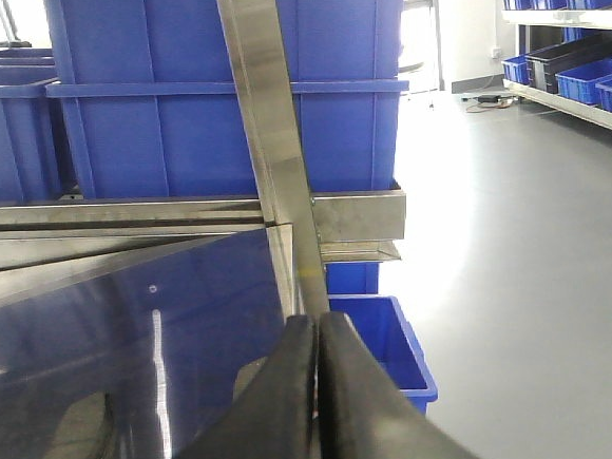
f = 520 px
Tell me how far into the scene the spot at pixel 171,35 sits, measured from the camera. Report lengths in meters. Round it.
0.66 meters
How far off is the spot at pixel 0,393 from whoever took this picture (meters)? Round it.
0.42 meters
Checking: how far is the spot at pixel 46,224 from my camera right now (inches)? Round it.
27 inches
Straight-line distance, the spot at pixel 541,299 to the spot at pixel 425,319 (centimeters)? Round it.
40 centimeters
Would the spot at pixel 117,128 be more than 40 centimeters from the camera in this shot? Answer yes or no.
Yes
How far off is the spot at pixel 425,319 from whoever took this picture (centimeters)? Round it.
180 centimeters
